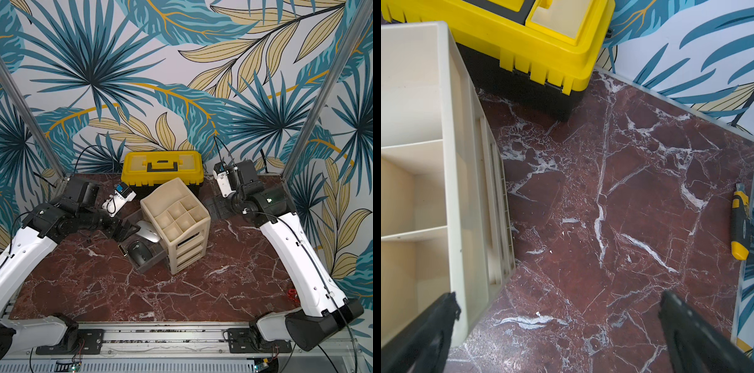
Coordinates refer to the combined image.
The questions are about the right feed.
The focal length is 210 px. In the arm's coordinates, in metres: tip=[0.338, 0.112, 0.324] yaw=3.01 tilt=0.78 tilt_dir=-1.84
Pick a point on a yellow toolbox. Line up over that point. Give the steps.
Yellow toolbox: at (538, 39)
Going straight down, the gripper lands at: (535, 266)
Offset right in the picture ~ -0.013 m
Offset up in the picture ~ 0.290 m
Picture right, in the arm's axes = (cos(yaw), sin(yaw)) = (cos(3.01), sin(3.01)) = (-0.991, 0.131)
Picture up, in the arm's axes = (-sin(yaw), cos(yaw)) = (-0.131, -0.991)
Move = offset right * picture right + offset up * picture up = -0.013 * (-0.991, 0.131) + 0.290 * (-0.131, -0.991) = (-0.025, -0.289) m
New position = tip + move = (0.338, 0.112) + (-0.025, -0.289) = (0.313, -0.177) m
Distance to move = sqrt((-0.025)**2 + (-0.289)**2) = 0.290 m
Already lined up (within 0.02 m)? 0.290 >= 0.02, so no
